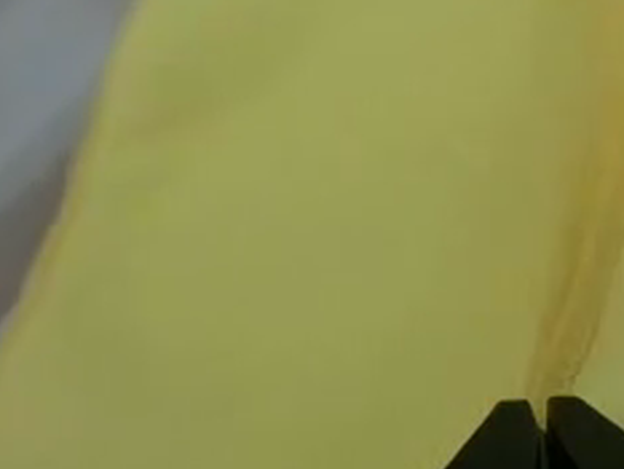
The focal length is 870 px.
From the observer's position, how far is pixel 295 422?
0.165 m

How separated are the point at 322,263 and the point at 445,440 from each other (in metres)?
0.047

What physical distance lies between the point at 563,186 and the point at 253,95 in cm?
7.9

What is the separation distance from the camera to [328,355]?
0.168 metres

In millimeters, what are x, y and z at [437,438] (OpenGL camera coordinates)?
(22, -36, -150)

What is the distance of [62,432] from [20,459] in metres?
0.010

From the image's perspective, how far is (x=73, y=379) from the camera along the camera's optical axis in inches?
7.56

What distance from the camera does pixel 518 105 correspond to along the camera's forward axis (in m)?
0.174

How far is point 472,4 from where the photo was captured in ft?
0.631

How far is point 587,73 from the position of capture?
0.559ft

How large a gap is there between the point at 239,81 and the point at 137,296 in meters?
0.056

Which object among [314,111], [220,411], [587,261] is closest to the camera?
[587,261]

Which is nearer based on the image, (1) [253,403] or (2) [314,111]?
(1) [253,403]

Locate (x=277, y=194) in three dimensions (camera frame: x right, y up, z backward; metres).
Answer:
(-0.007, 0.008, -0.191)

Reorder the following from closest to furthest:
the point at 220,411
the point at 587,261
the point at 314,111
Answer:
the point at 587,261 < the point at 220,411 < the point at 314,111

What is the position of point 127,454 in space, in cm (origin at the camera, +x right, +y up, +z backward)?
(-3.6, -4.4, -17.7)

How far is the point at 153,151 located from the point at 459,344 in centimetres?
9.2

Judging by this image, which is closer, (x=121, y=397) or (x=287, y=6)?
(x=121, y=397)

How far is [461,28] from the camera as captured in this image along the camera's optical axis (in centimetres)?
19.0

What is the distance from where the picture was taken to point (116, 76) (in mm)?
233

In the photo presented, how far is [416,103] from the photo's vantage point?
0.187 meters

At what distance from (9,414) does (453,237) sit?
4.04 inches

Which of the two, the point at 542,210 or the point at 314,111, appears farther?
the point at 314,111
